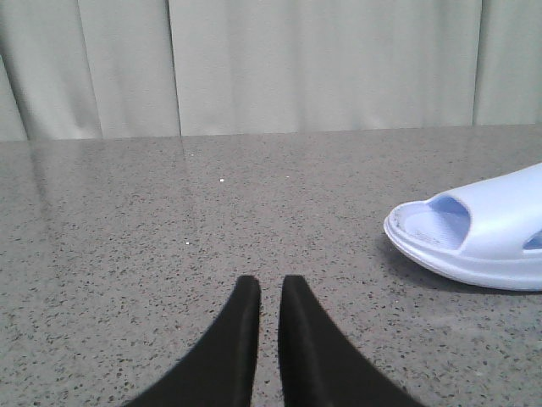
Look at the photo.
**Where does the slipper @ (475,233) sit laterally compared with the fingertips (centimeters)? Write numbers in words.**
Right by thirteen centimetres

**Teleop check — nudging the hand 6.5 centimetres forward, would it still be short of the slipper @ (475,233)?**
Yes

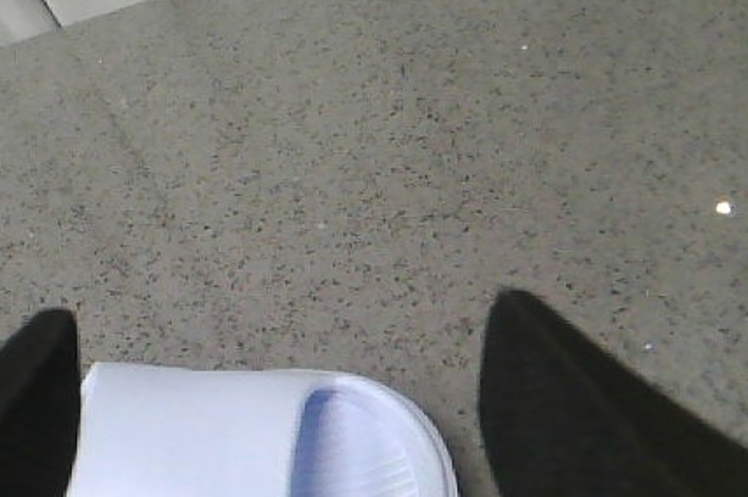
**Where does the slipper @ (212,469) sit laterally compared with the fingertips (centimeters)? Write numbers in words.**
Left by two centimetres

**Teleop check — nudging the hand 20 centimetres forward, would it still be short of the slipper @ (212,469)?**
No

